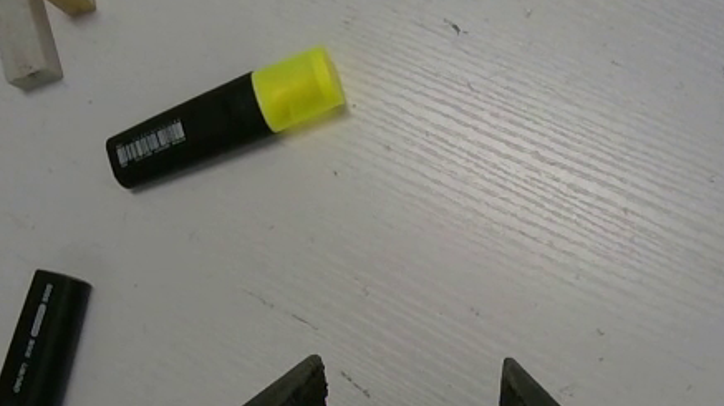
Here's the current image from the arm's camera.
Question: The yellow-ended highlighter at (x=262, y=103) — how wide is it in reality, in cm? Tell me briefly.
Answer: Width-wise, the yellow-ended highlighter at (x=262, y=103) comes in at 2.5 cm.

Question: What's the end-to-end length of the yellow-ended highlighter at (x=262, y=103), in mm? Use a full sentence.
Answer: The overall length of the yellow-ended highlighter at (x=262, y=103) works out to 105 mm.

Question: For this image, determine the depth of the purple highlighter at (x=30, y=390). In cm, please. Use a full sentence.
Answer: Looking through the camera, the purple highlighter at (x=30, y=390) is about 27.5 cm away.

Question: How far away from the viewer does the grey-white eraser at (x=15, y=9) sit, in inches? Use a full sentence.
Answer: The range from the camera to the grey-white eraser at (x=15, y=9) is 11.2 in.

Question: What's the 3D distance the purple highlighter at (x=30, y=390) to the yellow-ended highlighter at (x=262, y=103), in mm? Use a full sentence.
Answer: The straight-line distance between the purple highlighter at (x=30, y=390) and the yellow-ended highlighter at (x=262, y=103) is 158 mm.

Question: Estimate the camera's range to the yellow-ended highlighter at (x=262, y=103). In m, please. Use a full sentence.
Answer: Relative to the camera, the yellow-ended highlighter at (x=262, y=103) sits at a depth of 0.262 m.

